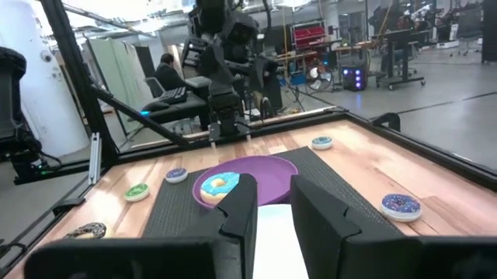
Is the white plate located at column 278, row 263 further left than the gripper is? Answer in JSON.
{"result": false}
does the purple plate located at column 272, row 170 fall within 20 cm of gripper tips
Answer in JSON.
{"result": false}
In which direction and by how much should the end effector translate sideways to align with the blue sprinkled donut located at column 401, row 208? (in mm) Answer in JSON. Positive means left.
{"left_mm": -195}
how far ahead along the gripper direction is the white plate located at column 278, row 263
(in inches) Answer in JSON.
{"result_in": 5.3}
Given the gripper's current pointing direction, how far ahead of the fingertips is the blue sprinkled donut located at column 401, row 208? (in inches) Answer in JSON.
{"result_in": 7.6}
